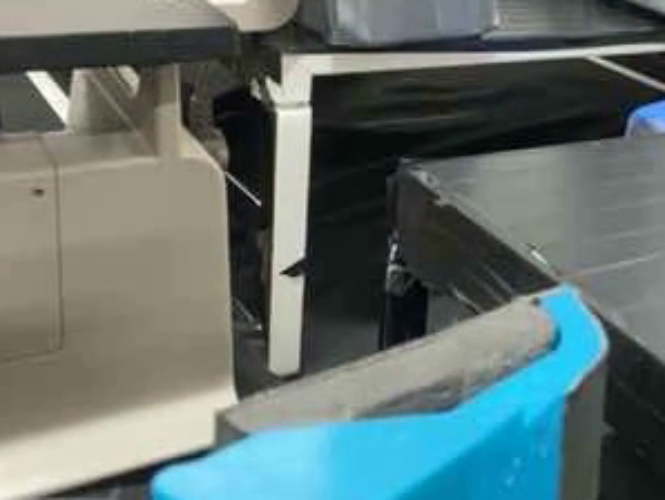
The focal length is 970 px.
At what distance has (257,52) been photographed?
1.330ft

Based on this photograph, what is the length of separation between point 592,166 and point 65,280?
0.196m

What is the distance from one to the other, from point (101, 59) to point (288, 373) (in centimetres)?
20.2

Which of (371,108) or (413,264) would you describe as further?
(371,108)

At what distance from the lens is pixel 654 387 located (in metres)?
0.204

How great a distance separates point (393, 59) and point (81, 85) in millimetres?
131

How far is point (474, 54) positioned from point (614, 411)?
0.244 meters

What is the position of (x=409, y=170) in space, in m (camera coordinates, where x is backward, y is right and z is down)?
(-0.287, 0.023, -0.023)

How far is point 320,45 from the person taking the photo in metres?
0.399

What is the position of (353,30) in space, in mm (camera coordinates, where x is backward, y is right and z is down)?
(-394, 8, -90)

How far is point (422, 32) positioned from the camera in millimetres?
408

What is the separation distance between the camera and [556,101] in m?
0.854

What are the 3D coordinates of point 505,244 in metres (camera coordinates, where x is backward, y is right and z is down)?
(-0.248, 0.044, -0.001)

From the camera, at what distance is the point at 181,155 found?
37.2 cm

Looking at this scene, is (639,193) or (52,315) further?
(52,315)

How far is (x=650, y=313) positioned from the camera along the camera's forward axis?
219 mm

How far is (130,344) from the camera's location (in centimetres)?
39.6

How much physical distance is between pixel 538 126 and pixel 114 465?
510 millimetres

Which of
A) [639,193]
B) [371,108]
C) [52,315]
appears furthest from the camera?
[371,108]

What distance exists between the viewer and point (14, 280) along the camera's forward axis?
36.5 centimetres

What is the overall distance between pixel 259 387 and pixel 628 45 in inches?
9.65

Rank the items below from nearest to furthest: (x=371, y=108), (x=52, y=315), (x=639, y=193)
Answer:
(x=639, y=193) < (x=52, y=315) < (x=371, y=108)
